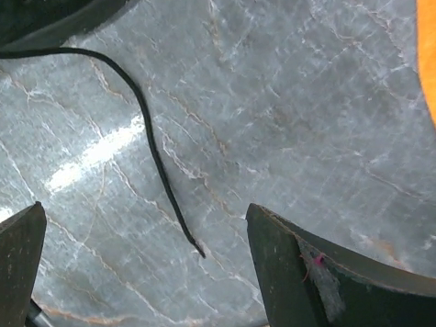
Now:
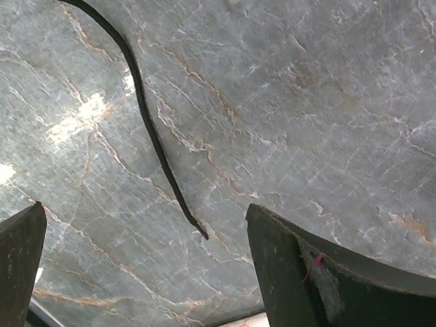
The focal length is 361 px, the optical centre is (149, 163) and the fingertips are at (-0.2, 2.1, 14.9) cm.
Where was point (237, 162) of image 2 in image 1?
[228, 187]
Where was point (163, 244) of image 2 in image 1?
[166, 263]
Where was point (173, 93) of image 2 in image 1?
[176, 129]
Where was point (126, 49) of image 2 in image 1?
[139, 94]
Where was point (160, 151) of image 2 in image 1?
[164, 177]
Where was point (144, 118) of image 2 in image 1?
[151, 150]
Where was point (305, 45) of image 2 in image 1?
[279, 93]
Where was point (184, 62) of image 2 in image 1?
[184, 104]
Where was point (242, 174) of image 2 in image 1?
[233, 198]
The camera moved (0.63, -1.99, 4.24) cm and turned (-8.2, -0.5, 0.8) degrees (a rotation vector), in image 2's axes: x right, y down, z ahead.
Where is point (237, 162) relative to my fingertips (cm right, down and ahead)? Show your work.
In image 1: (228, 187)
Lens distortion: small
With the camera's turn undone = (228, 187) rotated by (8.2, 0.5, -0.8) degrees = (231, 134)
Shift in y = 134 - 162 = -28 px
Pixels from centre = 134 - 163 = -29 px
Depth = (focal length * move down - pixels from centre * move ahead) / shift = (361 * (-1.99) - (-29) * 4.24) / (-28) = (-718.39 - (-122.96)) / (-28) = -595.43 / (-28) = 21.3 cm
Right of the camera = (x - centre x) * depth / focal length = (237 - 149) * 21.3 / 361 = 5.2 cm
Down from the camera = (y - centre y) * depth / focal length = (162 - 163) * 21.3 / 361 = -0.1 cm
From the fingertips = (right, down, depth) - fingertips = (5.2, -0.1, 21.3) - (-0.2, 2.1, 14.9) = (5.4, -2.2, 6.4) cm
Between the fingers? no
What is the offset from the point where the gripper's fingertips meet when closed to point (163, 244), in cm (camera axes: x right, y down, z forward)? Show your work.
In image 1: (166, 263)
Lens distortion: small
With the camera's turn undone = (166, 263) rotated by (8.2, 0.5, -0.8) degrees = (170, 209)
Shift in y = 209 - 244 = -35 px
Pixels from centre = 209 - 163 = 46 px
Depth = (focal length * move down - pixels from centre * move ahead) / shift = (361 * (-1.99) - 46 * 4.24) / (-35) = (-718.39 - 195.04) / (-35) = -913.43 / (-35) = 26.1 cm
Right of the camera = (x - centre x) * depth / focal length = (163 - 149) * 26.1 / 361 = 1.0 cm
Down from the camera = (y - centre y) * depth / focal length = (244 - 163) * 26.1 / 361 = 5.9 cm
From the fingertips = (right, down, depth) - fingertips = (1.0, 5.9, 26.1) - (-0.2, 2.1, 14.9) = (1.2, 3.8, 11.2) cm
Between the fingers? no
